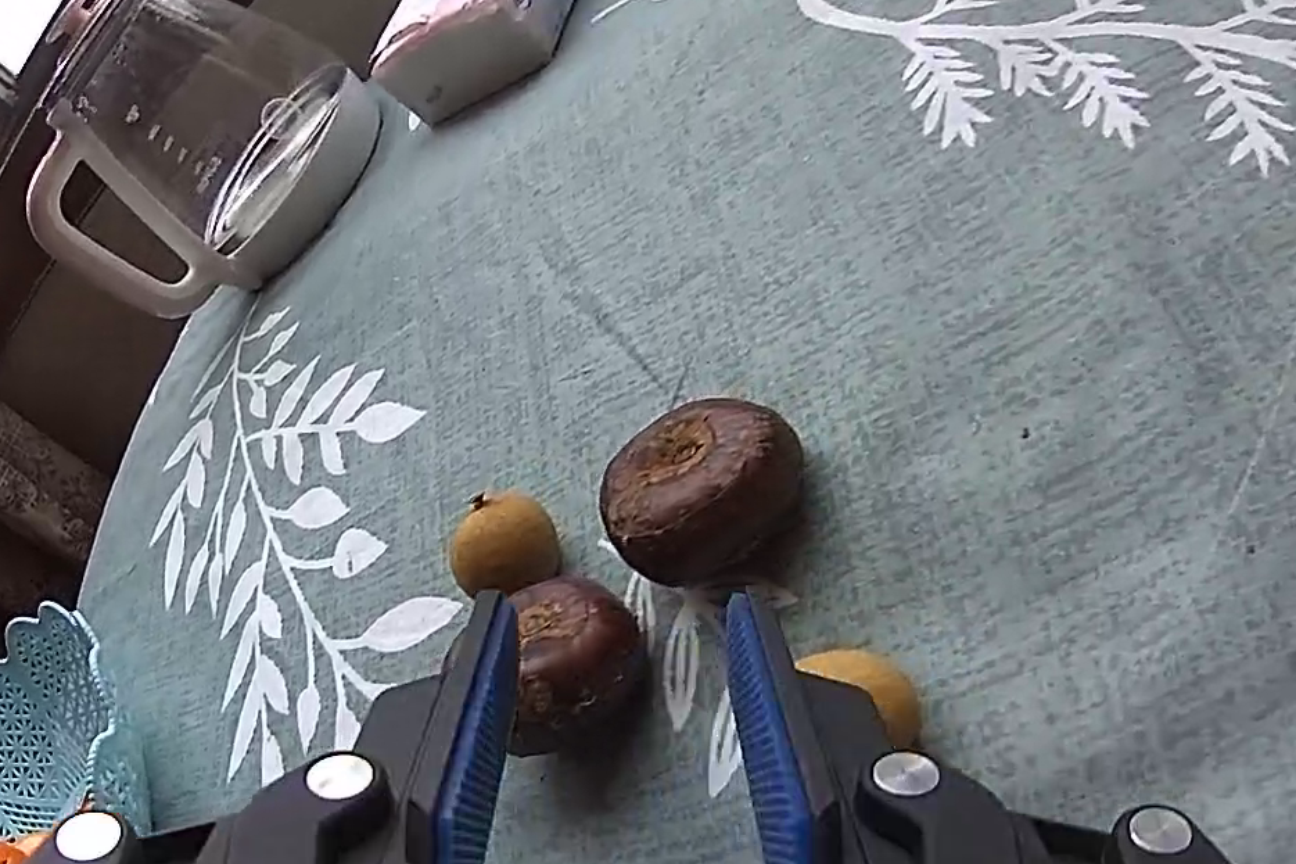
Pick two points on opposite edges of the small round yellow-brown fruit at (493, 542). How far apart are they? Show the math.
Physical span ≈ 2.7 cm
Opposite edges: (448, 548), (558, 535)
Span in the image = √((558 - 448)² + (548 - 535)²) = 111 px
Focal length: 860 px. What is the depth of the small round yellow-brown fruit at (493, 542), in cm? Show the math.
Depth = focal length × physical span / span in the image = 860 × 2.7 / 111 = 20.9 cm
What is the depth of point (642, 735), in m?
0.165
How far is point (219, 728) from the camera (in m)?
0.270
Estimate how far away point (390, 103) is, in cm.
51.3
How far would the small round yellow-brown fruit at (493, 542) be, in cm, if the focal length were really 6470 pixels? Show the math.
Depth = focal length × physical span / span in the image = 6470 × 2.7 / 111 = 157.4 cm
